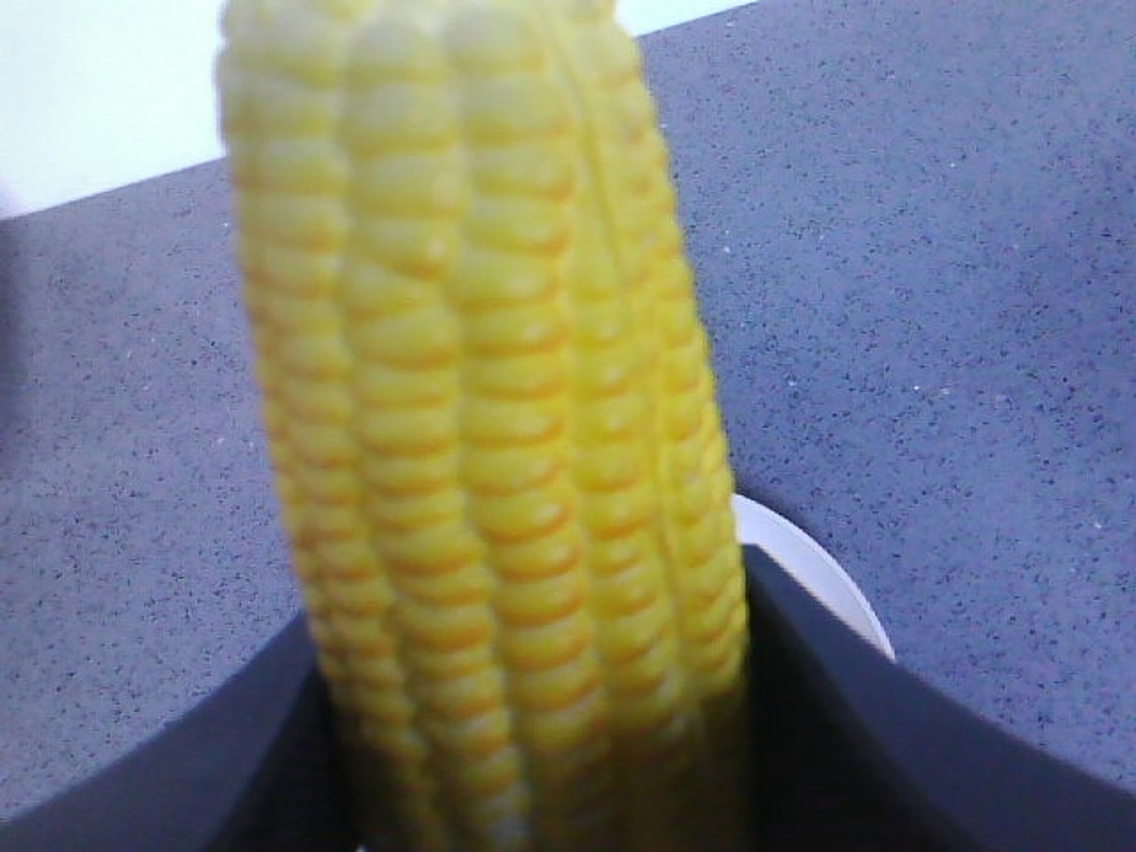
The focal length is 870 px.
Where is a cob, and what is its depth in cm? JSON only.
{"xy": [487, 382], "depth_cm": 7.6}
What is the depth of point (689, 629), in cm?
8.9
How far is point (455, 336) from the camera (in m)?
0.07
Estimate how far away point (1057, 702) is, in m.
0.36
